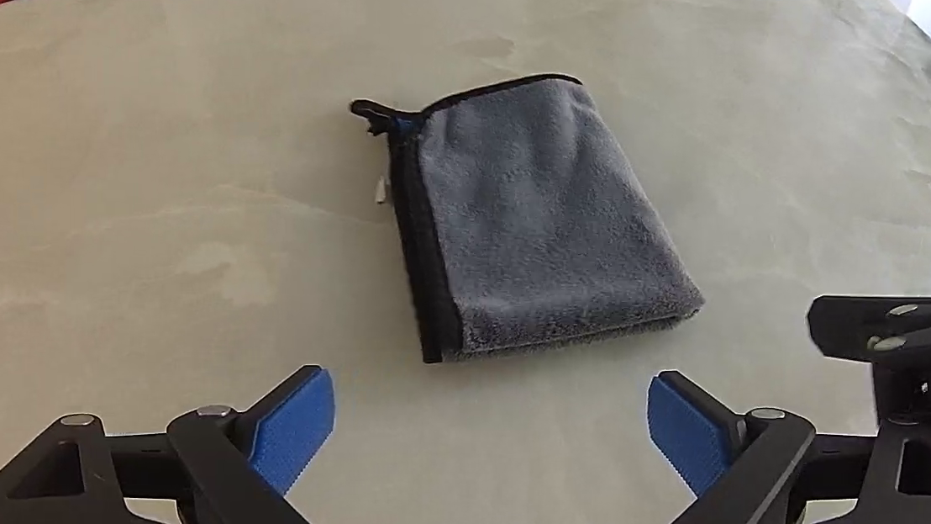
Before I do anything, I need to know how wide the folded grey towel near [543, 216] is. Answer: 14.3 cm
How far back from the lens is the folded grey towel near [543, 216]? Answer: 34.8 cm
Distance of the table near [152, 170] from the lens? Answer: 38.9 cm
